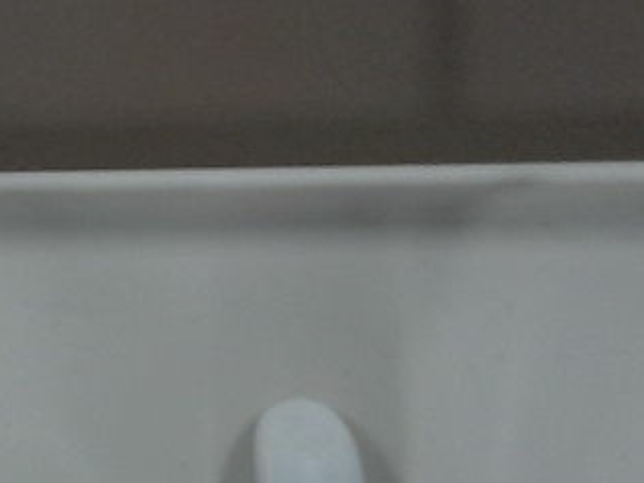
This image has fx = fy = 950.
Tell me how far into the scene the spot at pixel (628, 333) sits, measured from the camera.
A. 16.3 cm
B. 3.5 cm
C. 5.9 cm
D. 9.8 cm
A.
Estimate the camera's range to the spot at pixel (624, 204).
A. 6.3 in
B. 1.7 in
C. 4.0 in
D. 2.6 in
A.
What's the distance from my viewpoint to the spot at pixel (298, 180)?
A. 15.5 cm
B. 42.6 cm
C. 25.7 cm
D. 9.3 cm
A.
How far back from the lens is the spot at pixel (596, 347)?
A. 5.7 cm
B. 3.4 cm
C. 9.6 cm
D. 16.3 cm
D.
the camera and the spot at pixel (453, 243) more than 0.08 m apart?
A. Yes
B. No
A.
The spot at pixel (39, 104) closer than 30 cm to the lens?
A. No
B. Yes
B.
